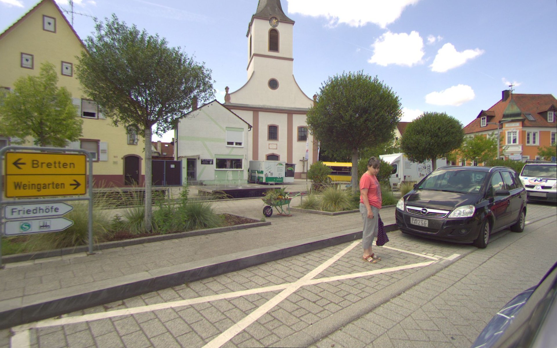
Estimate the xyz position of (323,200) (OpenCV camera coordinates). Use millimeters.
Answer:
(1603, 945, 9383)

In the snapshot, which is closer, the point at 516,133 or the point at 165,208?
the point at 165,208

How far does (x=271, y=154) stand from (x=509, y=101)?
36569 millimetres

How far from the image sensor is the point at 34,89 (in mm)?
12731

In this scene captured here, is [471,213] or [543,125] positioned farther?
[543,125]

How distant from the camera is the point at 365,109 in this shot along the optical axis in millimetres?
9629

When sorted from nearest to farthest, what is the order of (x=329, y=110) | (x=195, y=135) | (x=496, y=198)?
1. (x=496, y=198)
2. (x=329, y=110)
3. (x=195, y=135)

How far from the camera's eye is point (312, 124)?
11070 millimetres

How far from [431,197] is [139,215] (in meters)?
6.15

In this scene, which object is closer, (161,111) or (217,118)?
(161,111)

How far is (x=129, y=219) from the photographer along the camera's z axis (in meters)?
5.96

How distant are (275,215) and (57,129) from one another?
1283 centimetres

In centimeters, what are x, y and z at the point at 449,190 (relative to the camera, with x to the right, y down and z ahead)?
(371, 40, 611)

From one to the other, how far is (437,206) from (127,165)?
74.6 ft

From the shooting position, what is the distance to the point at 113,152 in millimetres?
22088

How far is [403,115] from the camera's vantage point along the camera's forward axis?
10198mm

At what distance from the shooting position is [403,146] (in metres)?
15.7

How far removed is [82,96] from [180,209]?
2825 mm

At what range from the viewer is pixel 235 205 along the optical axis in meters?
10.9

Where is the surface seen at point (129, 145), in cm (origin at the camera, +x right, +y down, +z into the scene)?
(-1149, -192, 2281)

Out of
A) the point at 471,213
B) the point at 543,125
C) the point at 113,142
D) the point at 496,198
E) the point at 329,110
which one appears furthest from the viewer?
the point at 543,125

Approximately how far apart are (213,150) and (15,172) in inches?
983

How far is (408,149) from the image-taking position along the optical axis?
15366 millimetres
